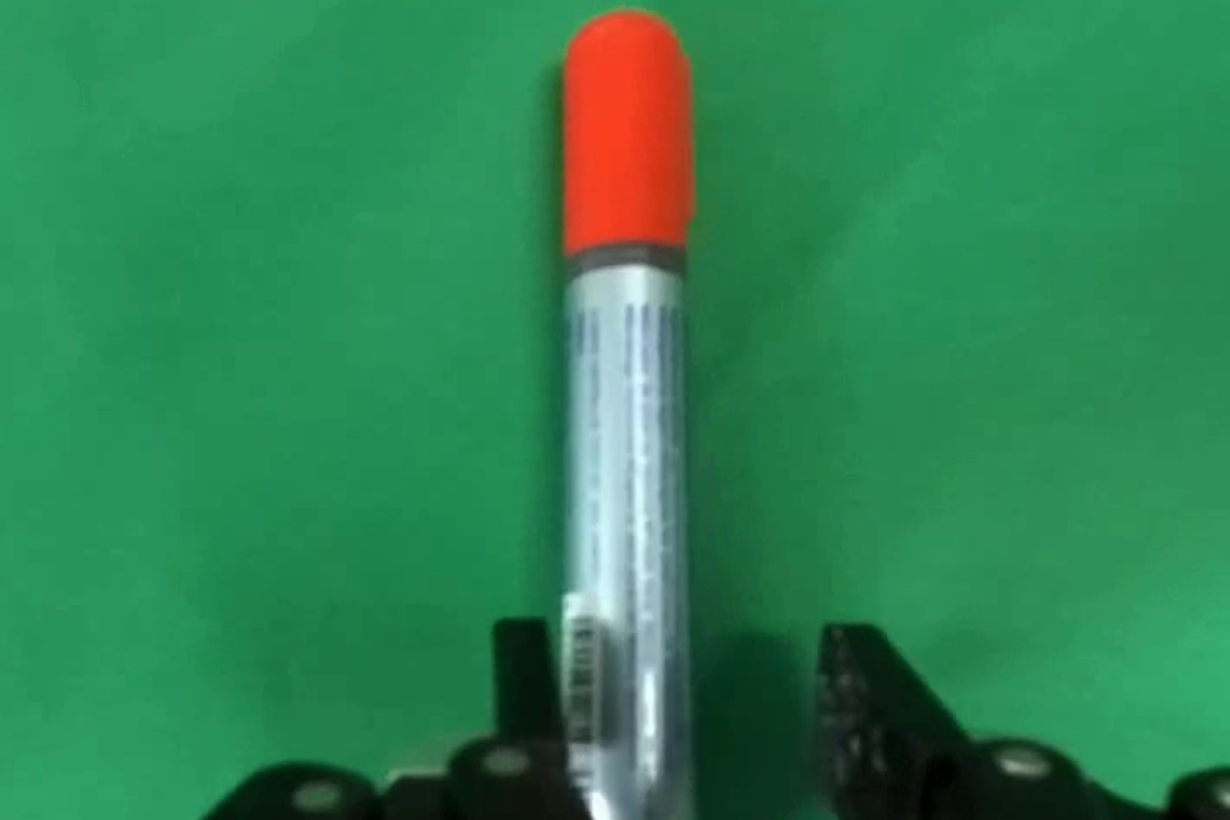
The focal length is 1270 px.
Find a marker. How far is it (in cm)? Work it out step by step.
Location: (627, 482)
Opposite edges: (567, 443), (686, 442)
Size in the image = sqrt((686 - 567)**2 + (443 - 442)**2) = 119 px
Real size ~ 1.7 cm
Depth = focal length * real size / size in the image = 1270 * 1.7 / 119 = 18.1 cm
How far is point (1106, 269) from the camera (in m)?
0.188
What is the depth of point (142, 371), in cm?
20.4
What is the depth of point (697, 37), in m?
0.199
